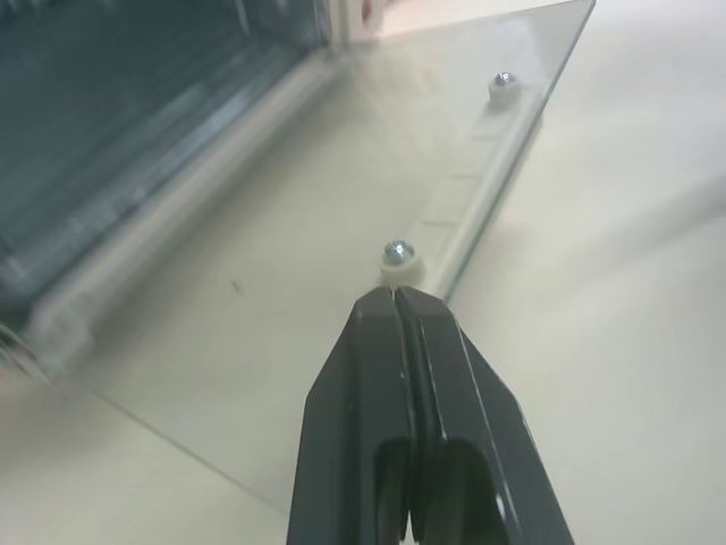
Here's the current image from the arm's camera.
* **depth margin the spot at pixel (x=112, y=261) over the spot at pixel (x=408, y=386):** 8.6 centimetres
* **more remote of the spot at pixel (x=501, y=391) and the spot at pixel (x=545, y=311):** the spot at pixel (x=545, y=311)
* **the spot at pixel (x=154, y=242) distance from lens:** 15.9 centimetres
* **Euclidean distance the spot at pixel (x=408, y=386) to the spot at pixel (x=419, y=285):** 5.5 centimetres
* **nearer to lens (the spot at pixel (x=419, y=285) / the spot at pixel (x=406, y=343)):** the spot at pixel (x=406, y=343)
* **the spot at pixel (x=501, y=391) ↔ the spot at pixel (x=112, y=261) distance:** 13.6 centimetres
